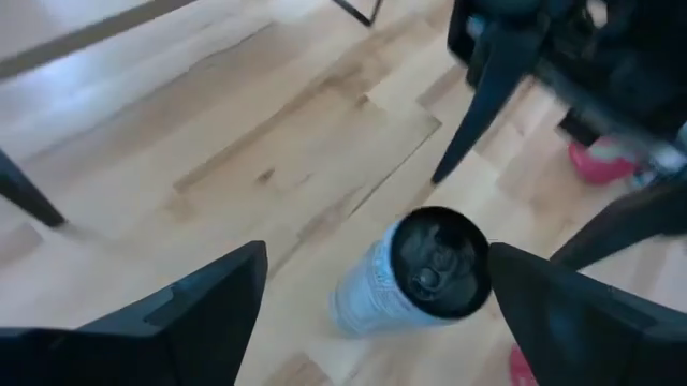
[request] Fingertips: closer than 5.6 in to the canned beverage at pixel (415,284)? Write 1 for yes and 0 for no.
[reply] 1
